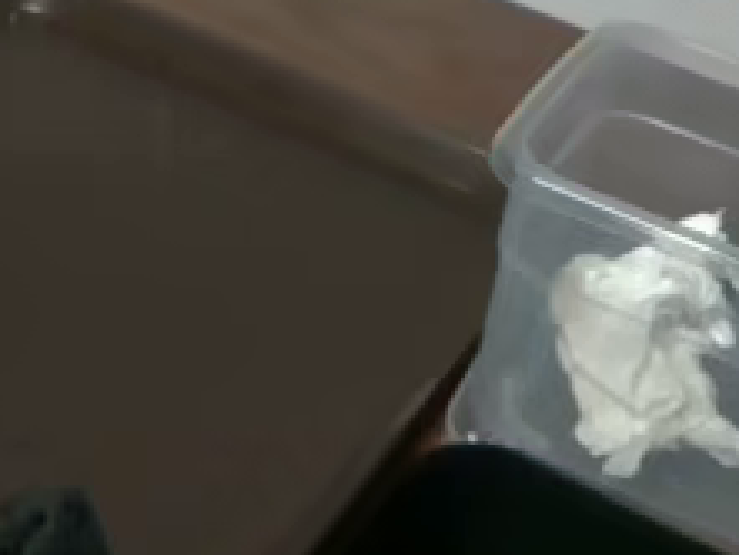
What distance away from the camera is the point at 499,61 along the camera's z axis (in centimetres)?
56.8

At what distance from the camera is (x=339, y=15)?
0.582 meters

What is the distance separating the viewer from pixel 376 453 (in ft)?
1.084

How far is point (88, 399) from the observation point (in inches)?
13.31

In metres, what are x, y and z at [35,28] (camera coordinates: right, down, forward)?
(-0.141, -0.110, 0.508)

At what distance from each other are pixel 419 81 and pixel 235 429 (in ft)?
0.827

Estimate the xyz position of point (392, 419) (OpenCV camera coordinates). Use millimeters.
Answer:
(9, 43, 345)

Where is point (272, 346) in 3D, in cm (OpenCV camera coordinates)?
(-2.8, 2.1, 36.6)

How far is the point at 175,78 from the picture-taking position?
19.39 inches

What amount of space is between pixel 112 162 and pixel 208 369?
11.7 centimetres

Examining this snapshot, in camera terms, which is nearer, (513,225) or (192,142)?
(513,225)

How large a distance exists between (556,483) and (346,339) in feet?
0.357

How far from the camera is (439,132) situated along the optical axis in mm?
480

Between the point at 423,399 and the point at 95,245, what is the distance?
0.125 metres

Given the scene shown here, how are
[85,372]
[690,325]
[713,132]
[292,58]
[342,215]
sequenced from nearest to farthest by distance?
[690,325] < [85,372] < [713,132] < [342,215] < [292,58]

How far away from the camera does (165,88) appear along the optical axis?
0.482 m

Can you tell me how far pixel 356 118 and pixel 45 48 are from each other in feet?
0.439

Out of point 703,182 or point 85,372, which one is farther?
point 703,182

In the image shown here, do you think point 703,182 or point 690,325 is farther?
point 703,182

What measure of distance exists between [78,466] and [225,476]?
0.037 meters

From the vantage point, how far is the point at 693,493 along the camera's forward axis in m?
0.313

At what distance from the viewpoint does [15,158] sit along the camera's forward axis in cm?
42.6

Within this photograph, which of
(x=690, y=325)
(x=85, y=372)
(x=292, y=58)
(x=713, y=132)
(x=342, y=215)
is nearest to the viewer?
(x=690, y=325)
